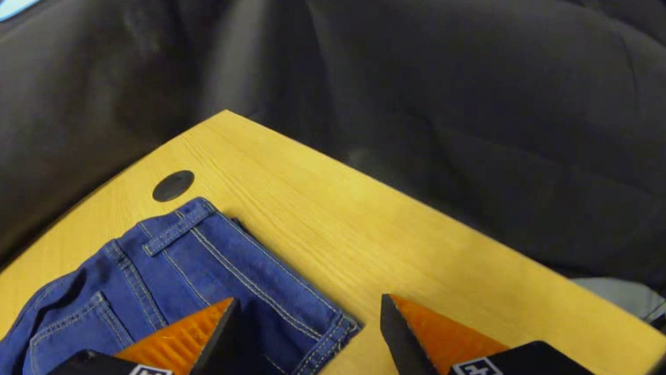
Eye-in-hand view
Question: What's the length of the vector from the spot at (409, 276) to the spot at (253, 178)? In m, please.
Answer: 0.176 metres.

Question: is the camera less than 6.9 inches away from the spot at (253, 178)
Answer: No.

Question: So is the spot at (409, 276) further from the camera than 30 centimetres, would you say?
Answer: No.

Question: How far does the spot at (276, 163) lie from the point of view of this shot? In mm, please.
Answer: 281 millimetres.

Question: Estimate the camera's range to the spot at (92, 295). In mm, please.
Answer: 152 millimetres.

